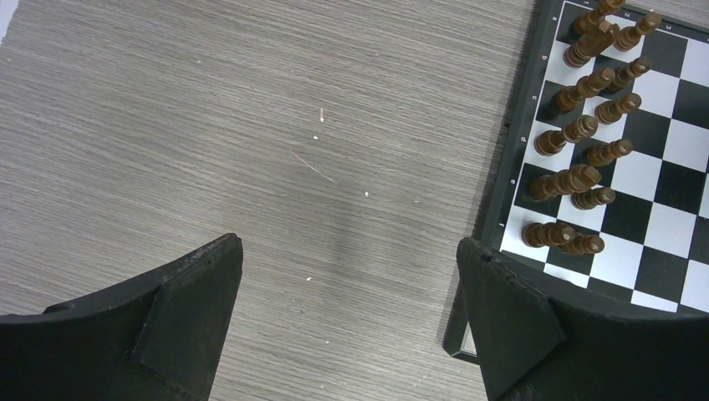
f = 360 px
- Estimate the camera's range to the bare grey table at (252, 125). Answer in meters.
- around 0.263 meters
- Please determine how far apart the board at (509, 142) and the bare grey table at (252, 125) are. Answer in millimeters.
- around 184 millimeters
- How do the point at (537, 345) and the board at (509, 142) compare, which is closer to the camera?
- the point at (537, 345)
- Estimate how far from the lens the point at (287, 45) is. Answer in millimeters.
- around 270 millimeters
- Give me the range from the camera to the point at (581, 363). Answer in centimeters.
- around 6.7 centimeters
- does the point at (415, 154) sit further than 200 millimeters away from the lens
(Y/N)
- Y
